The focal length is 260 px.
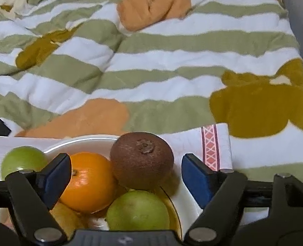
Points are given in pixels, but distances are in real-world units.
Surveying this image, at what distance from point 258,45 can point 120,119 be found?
0.381m

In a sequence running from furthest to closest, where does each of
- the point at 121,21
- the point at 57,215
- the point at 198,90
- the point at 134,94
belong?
the point at 121,21, the point at 134,94, the point at 198,90, the point at 57,215

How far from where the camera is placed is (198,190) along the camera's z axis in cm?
11.0

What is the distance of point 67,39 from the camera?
671 mm

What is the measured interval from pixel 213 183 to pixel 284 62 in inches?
20.58

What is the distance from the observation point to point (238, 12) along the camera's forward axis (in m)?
0.662

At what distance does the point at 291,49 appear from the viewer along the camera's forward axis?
0.550 metres

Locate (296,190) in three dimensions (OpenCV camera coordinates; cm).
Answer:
(5.2, 2.5, 8.1)

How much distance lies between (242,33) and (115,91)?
350 millimetres

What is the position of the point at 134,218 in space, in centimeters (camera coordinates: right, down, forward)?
(-1.2, 7.5, 19.8)

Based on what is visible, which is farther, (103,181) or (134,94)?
(134,94)

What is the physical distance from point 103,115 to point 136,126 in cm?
7.1

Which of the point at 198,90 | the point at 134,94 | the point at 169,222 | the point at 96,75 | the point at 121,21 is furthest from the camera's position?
the point at 121,21

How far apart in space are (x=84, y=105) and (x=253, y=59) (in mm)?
399

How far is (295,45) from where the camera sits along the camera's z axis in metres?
0.572

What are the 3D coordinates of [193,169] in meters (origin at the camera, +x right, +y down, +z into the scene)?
(0.019, 0.021, 0.118)

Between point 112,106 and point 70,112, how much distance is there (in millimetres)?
96

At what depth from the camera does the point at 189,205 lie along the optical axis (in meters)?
0.217

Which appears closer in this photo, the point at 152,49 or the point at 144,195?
the point at 144,195

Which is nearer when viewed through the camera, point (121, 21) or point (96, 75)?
point (96, 75)

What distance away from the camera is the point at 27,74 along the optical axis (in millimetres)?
581

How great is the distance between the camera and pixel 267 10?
0.645 meters

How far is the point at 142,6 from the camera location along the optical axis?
2.284ft
